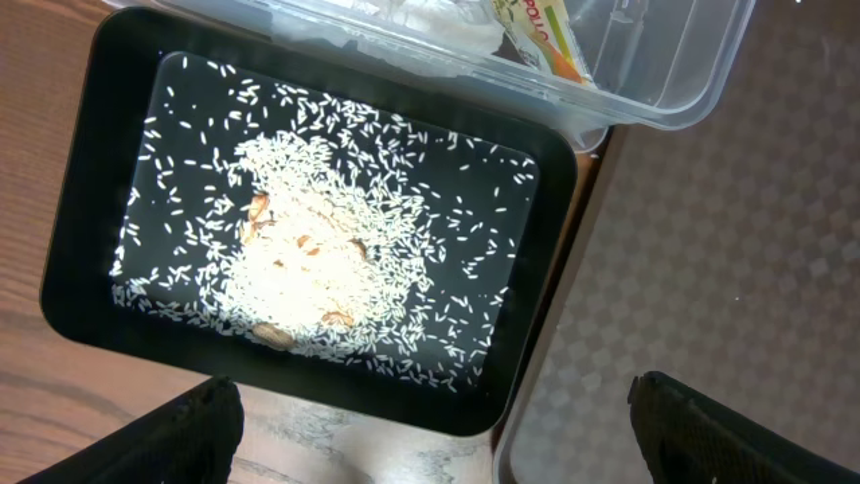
the black tray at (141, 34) alignment move from the gripper axis: left 16.3 centimetres, up 7.1 centimetres
the black tray forward offset from fingertips along the approach axis: 19.9 centimetres
